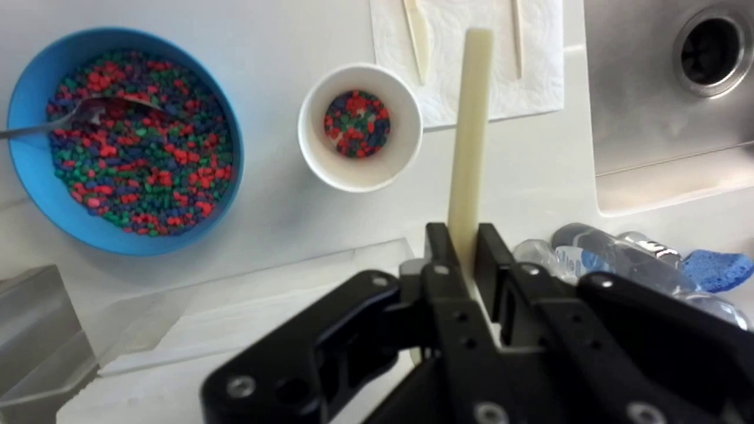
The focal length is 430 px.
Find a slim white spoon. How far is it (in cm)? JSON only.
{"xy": [471, 129], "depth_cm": 14.9}
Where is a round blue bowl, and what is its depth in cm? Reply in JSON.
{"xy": [41, 177], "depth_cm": 34.9}
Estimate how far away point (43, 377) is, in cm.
36.5
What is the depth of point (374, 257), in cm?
44.9
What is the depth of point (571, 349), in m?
0.087
